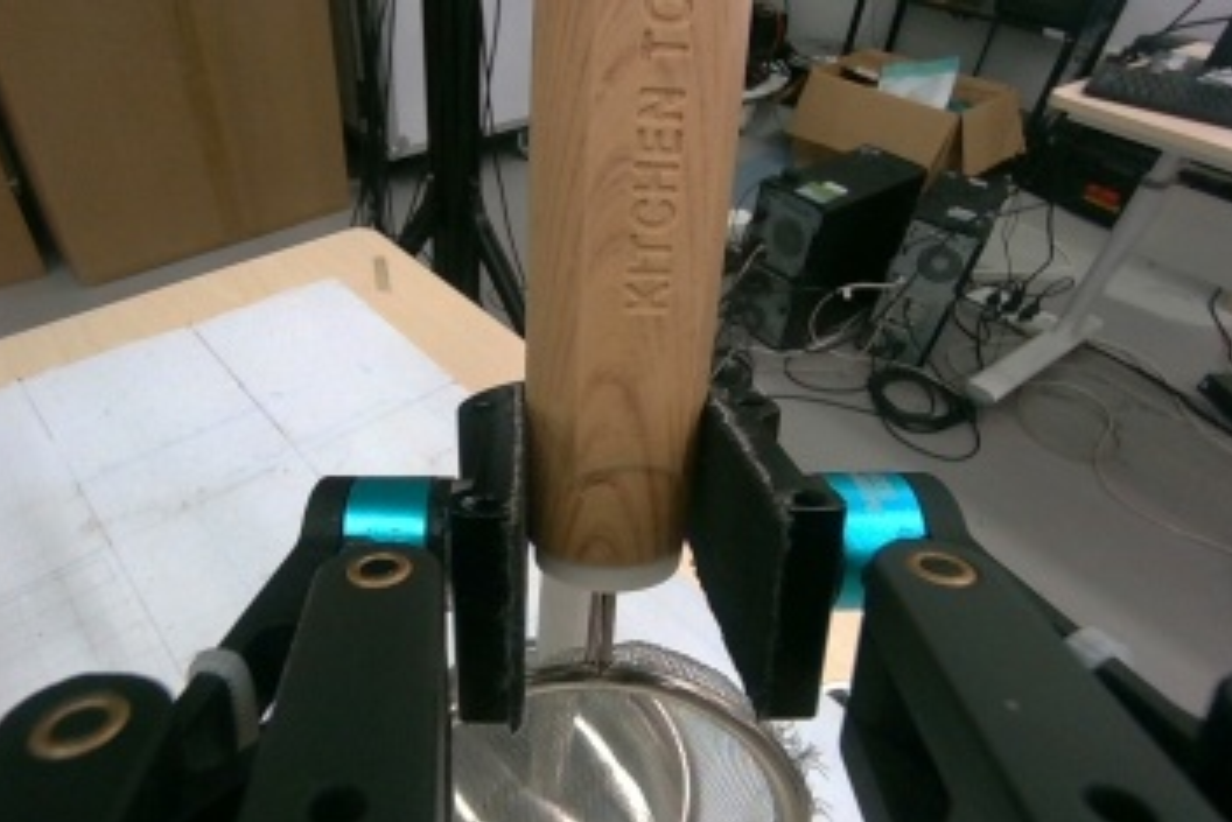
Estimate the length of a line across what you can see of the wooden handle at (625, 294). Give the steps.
True span ~ 2.4 cm
Opposite edges: (530, 293), (715, 296)
Apparent span = sqrt((715 - 530)**2 + (296 - 293)**2) = 185 px
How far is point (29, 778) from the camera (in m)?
0.05
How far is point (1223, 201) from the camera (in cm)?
138.1
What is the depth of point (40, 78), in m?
1.52
